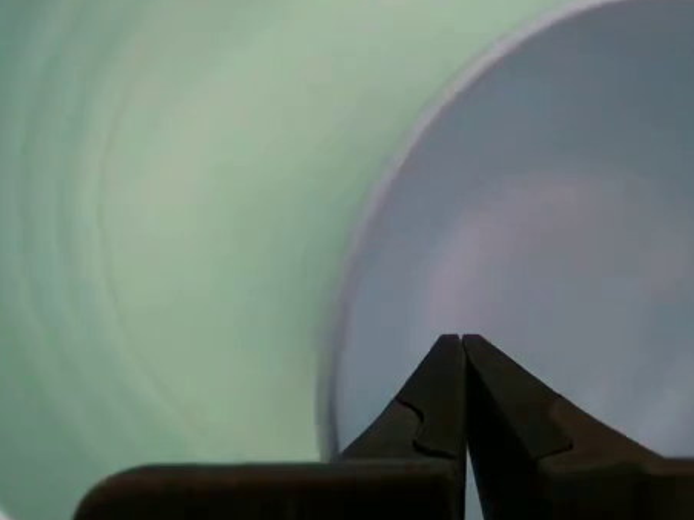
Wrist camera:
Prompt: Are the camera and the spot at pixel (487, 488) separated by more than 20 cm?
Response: No

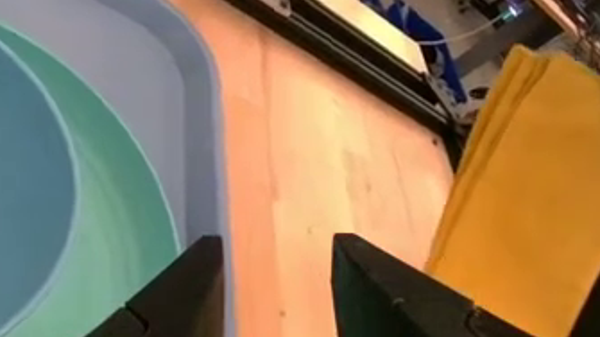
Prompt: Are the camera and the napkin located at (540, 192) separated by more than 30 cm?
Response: Yes

